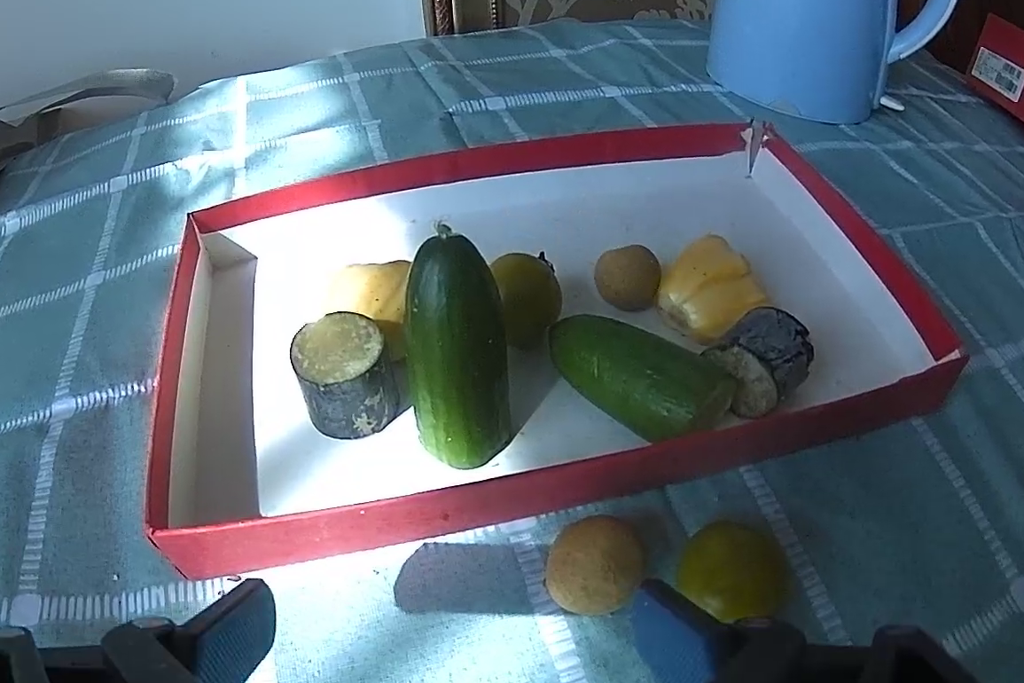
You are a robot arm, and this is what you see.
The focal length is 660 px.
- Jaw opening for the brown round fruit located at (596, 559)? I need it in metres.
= 0.029
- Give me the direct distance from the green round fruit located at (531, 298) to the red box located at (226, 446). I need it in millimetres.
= 129
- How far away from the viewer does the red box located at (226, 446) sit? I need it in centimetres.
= 24.3
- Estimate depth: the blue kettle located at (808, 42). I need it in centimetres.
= 37.9
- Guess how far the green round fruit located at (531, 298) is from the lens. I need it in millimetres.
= 247
